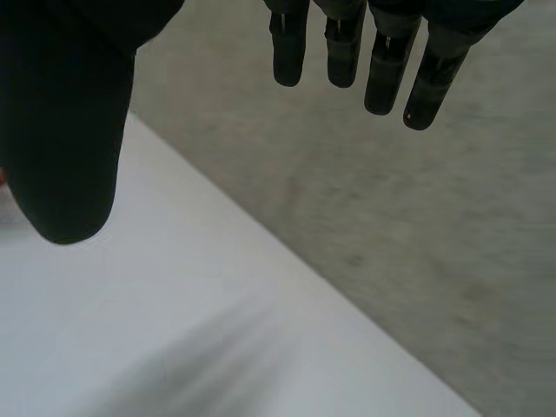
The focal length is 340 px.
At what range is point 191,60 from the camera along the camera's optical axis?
782 millimetres

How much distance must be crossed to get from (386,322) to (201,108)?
594 millimetres

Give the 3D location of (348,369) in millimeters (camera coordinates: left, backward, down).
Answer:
(-107, -495, 239)

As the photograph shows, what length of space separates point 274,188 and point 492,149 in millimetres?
393

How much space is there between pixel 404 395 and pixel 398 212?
29.4 centimetres

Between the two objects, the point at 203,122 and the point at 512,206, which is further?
the point at 203,122

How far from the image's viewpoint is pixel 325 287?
646mm

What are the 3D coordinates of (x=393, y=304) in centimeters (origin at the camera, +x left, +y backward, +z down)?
(-21.7, -62.7, 18.2)

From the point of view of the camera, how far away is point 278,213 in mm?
713

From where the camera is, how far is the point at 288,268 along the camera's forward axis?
630 millimetres

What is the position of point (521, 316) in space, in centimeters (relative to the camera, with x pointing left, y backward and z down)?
(-39.6, -54.3, 17.8)

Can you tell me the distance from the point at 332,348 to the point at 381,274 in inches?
7.38

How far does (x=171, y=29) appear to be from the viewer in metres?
0.800

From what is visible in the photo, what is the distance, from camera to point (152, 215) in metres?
0.526

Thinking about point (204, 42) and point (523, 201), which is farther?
point (204, 42)

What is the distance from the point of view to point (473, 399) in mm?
580

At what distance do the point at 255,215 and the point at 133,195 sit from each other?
0.269 metres

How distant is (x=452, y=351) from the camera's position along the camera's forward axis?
1.937 ft

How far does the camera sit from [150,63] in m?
0.834

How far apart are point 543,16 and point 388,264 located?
0.451 metres
